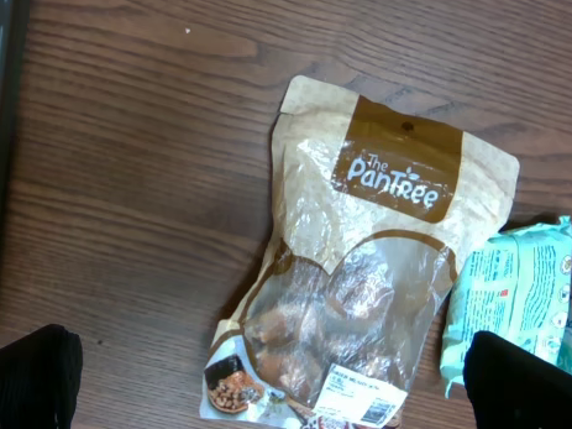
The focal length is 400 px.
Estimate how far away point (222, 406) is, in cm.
25.6
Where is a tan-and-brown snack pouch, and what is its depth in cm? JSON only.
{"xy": [394, 187], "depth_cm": 23.3}
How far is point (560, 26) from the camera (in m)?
0.26
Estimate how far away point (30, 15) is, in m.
0.24
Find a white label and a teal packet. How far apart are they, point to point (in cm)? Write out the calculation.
White label: pixel (358, 399), depth ~ 24.9 cm
Teal packet: pixel (512, 287), depth ~ 25.4 cm
Offset across the image ~ 12.1 cm
Depth offset = 25.4 - 24.9 = 0.5 cm
Straight-line distance = sqrt(offset across the image**2 + depth offset**2) = sqrt(12.1**2 + 0.5**2) = 12.1 cm
